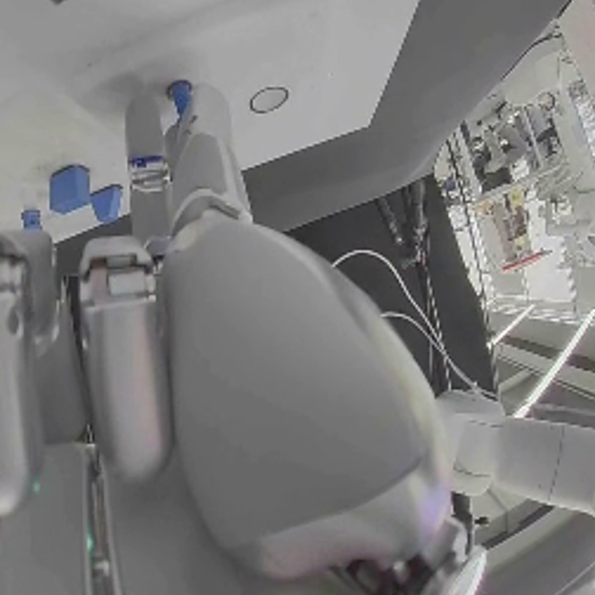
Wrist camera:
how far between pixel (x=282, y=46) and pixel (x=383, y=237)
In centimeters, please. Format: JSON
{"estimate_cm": 72.1}
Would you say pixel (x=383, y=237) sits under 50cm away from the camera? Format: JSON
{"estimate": false}
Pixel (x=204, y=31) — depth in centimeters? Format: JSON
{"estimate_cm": 9.6}
